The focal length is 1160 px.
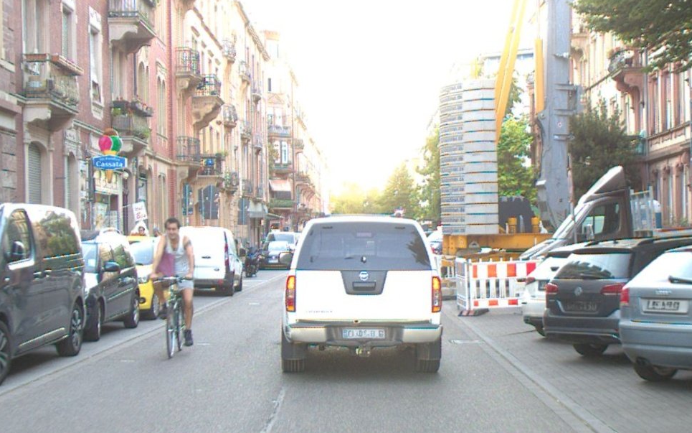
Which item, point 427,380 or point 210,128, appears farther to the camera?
point 210,128

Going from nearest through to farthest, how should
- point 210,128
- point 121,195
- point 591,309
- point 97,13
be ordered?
point 591,309 < point 97,13 < point 121,195 < point 210,128

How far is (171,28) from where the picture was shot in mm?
47559

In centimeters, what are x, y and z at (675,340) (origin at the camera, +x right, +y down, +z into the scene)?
(320, 115, 1113)

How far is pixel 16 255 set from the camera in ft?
41.0

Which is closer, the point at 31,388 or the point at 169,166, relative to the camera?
the point at 31,388

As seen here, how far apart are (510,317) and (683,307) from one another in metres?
10.7

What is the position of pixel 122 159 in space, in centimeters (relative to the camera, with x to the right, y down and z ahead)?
(-632, -155, 3309)

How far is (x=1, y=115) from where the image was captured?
24917 mm

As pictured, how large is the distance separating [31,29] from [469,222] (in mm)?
12485

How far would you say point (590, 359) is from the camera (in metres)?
14.4

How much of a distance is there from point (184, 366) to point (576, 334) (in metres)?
4.82

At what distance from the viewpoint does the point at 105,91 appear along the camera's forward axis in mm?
35518

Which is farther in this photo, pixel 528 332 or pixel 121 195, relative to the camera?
pixel 121 195

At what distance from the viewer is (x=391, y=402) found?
35.5 ft

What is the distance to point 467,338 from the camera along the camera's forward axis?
18261 millimetres

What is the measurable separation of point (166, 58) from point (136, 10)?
10.0m

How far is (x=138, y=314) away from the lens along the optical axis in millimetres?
20070

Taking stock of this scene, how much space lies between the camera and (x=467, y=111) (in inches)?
1262

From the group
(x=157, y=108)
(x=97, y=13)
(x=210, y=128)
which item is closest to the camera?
(x=97, y=13)

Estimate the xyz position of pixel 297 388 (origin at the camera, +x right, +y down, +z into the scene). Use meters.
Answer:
(-0.50, 1.69, 11.92)

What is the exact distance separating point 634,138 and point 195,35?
2055 cm

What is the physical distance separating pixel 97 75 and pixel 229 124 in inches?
1222
